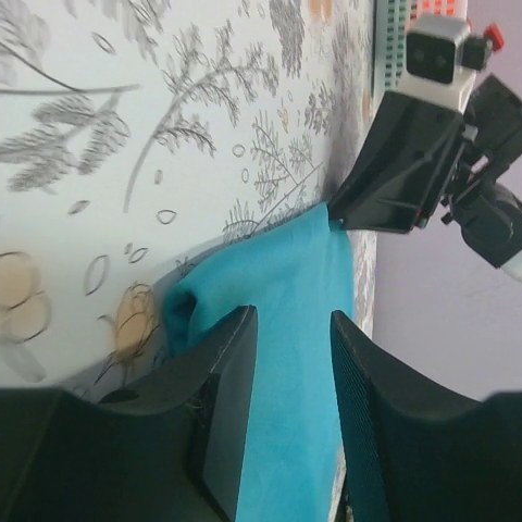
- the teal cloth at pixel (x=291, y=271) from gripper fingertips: 5.0 cm
